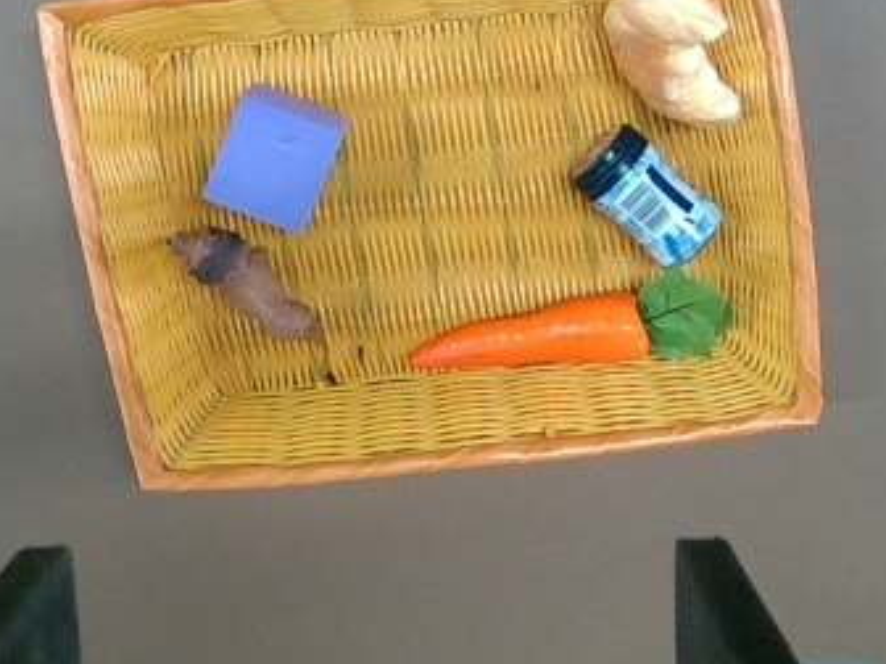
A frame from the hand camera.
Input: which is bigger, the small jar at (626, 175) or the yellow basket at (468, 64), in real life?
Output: yellow basket
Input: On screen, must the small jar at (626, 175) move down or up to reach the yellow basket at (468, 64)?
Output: up
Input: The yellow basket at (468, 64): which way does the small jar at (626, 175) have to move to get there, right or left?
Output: left
